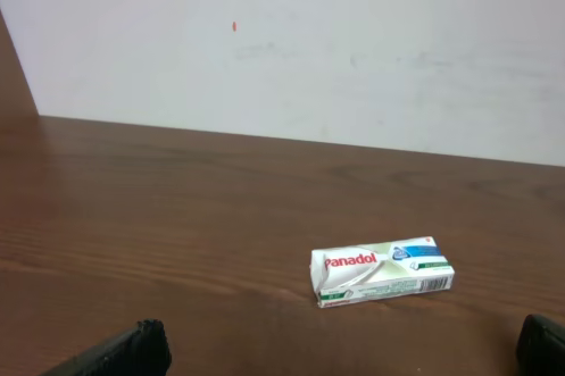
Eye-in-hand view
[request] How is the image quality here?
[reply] Fairly clear, but slightly soft.
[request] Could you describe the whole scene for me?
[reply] A small white printed box with red, green and blue markings lies on a dark brown wooden surface. Behind it is a plain whitish wall with a small reddish mark and a few faint smudges. Black tips, likely the gripper's fingers, poke in at the lower left and lower right.
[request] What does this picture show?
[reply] It shows a white Panadol box lying on a dark wooden surface in front of a pale wall, with black gripper tips at the lower edges.
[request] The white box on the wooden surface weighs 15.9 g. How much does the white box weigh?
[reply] The white box weighs 15.9 g.
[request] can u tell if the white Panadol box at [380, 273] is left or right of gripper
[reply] right
